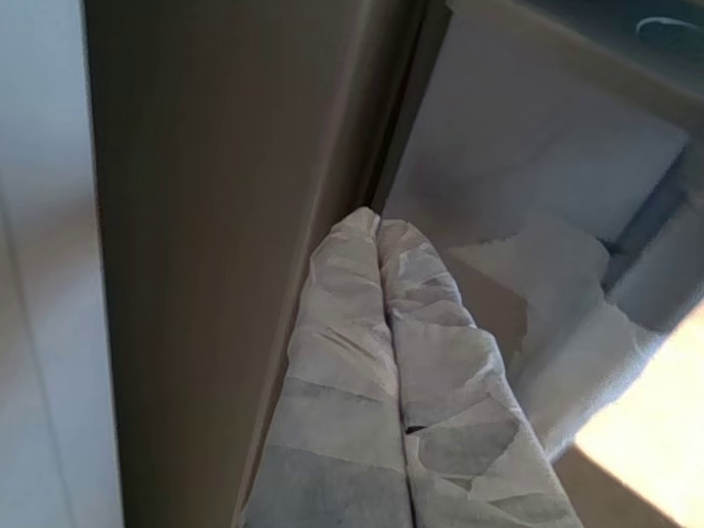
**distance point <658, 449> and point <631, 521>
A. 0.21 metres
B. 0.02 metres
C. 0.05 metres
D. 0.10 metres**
A.

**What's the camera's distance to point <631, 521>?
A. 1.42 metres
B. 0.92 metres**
A.

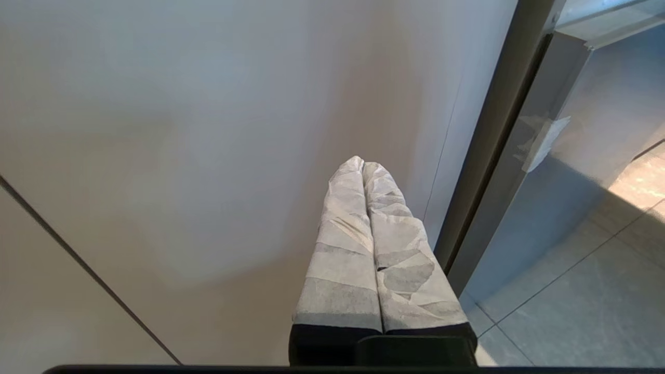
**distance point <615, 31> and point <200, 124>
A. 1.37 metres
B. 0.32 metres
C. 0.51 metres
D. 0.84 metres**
C.

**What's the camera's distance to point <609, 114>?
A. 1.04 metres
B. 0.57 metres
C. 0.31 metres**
B.

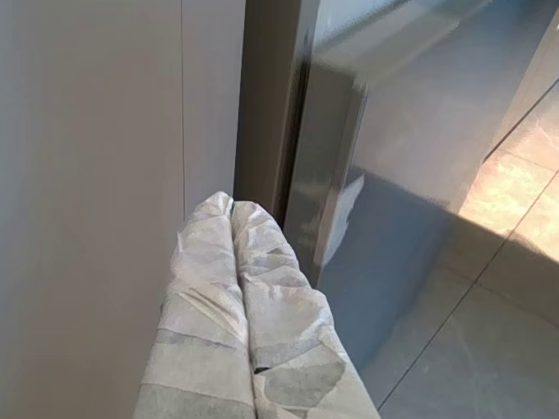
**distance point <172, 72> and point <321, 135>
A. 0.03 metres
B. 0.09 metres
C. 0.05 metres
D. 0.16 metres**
D.

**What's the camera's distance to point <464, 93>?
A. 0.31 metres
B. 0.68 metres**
B.

